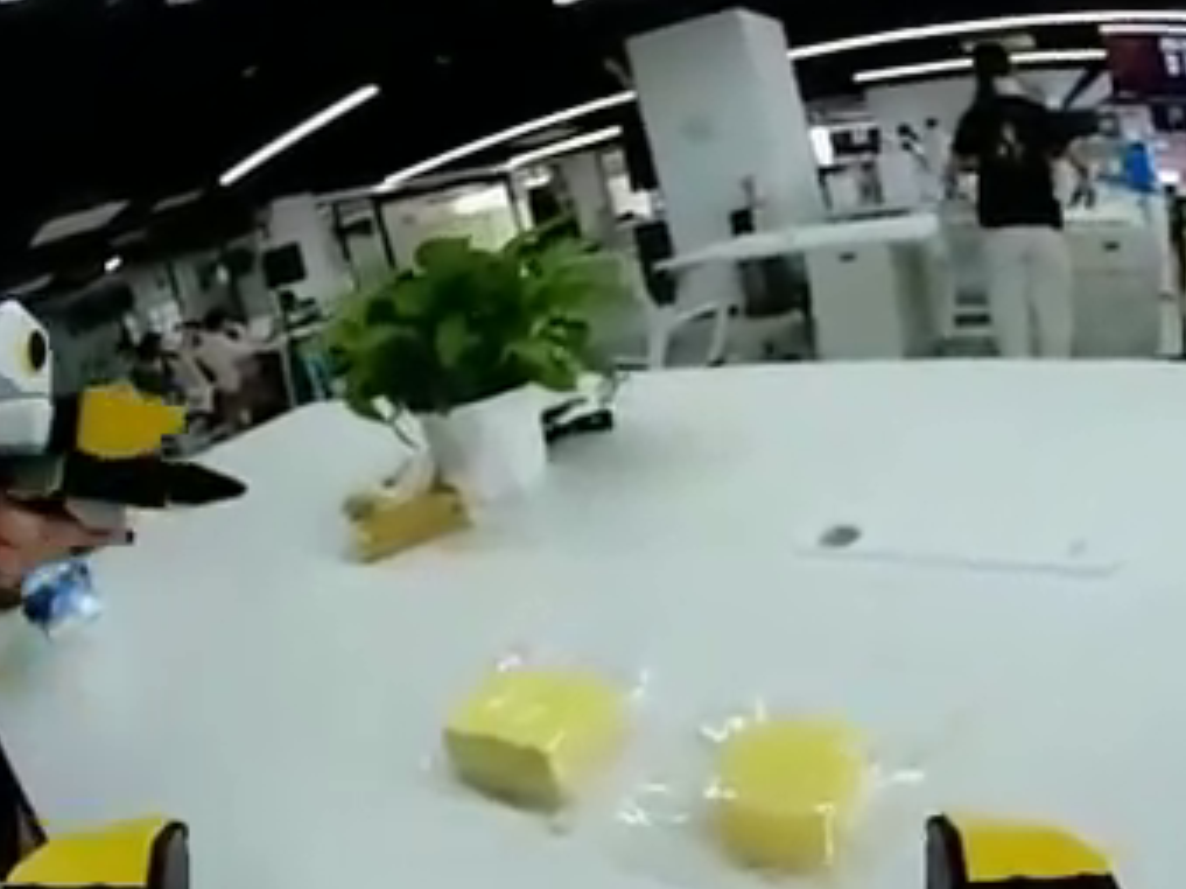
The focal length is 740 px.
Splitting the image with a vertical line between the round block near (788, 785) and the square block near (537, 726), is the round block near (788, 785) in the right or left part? right
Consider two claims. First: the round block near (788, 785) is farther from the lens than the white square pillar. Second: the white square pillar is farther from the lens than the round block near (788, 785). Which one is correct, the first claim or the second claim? the second claim
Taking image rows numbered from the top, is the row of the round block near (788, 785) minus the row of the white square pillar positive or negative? positive
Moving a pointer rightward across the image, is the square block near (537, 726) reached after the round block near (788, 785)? no
